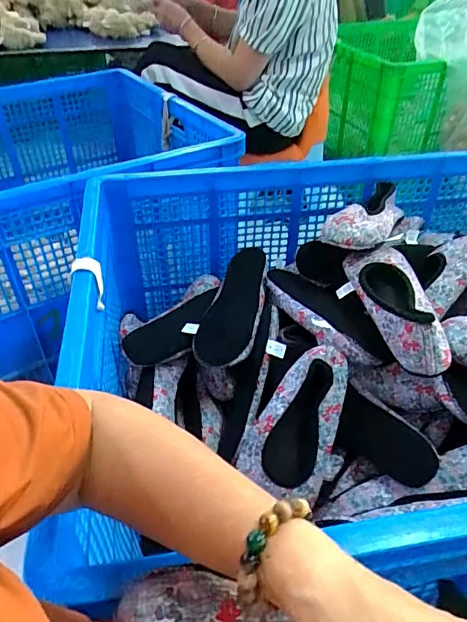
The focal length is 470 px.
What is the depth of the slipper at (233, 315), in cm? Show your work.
Edges: (261, 249), (212, 367)
Actual span across the view ≈ 21.7 cm
Apparent span = √((261 - 212)² + (367 - 249)²) = 128 px
Depth = focal length × actual span / apparent span = 470 × 21.7 / 128 = 79.7 cm
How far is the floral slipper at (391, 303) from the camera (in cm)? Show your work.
Edges: (367, 252), (439, 374)
Actual span across the view ≈ 19.8 cm
Apparent span = √((439 - 367)² + (374 - 252)²) = 142 px
Depth = focal length × actual span / apparent span = 470 × 19.8 / 142 = 65.5 cm
